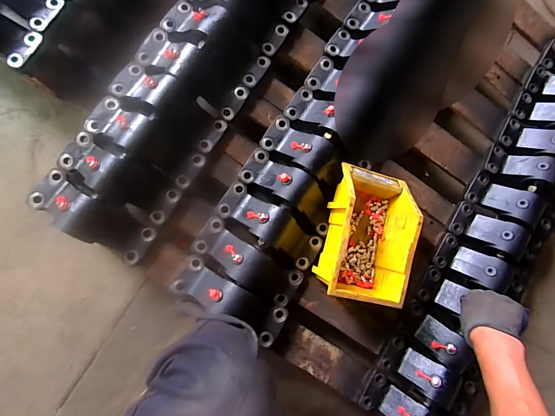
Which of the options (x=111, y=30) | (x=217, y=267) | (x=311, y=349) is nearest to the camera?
(x=217, y=267)

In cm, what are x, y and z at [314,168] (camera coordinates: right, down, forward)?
(7.0, -7.6, 61.6)

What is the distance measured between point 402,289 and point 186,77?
55.8 cm

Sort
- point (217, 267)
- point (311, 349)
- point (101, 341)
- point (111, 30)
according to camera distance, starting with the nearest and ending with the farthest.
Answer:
point (217, 267)
point (311, 349)
point (101, 341)
point (111, 30)

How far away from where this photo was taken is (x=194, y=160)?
64.9 cm

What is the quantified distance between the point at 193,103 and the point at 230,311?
399mm

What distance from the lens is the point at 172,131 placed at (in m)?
0.629

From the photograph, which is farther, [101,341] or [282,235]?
[101,341]

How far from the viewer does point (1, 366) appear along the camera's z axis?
0.694 meters

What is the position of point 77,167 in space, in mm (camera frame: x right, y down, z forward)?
(-373, -75, 619)

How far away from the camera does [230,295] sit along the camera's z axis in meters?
0.566

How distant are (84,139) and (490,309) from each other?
0.801 meters

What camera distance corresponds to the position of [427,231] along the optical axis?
2.404 ft

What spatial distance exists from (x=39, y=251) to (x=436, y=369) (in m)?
0.883

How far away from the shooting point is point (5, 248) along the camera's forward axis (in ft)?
2.406

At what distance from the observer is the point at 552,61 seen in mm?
782

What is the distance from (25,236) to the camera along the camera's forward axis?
0.748m

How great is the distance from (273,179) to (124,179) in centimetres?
27.2

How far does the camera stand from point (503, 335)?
51.5cm

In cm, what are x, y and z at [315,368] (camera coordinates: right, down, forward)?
(7.9, 32.8, 66.1)

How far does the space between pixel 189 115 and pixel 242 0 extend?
0.838 ft

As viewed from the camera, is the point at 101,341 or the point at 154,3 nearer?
the point at 101,341

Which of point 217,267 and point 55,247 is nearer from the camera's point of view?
point 217,267
